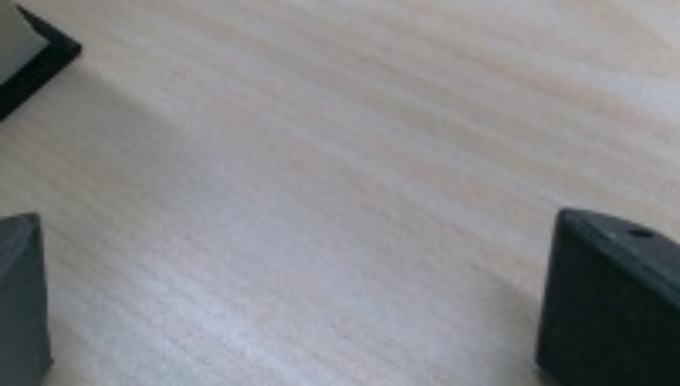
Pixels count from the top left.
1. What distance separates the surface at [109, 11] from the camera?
roughly 13.6 centimeters
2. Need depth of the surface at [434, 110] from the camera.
roughly 13.1 centimeters
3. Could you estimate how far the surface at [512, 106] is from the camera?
roughly 13.3 centimeters
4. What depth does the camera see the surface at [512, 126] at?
roughly 13.0 centimeters
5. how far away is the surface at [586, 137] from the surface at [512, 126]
roughly 1.2 centimeters
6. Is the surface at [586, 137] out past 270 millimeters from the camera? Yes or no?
no
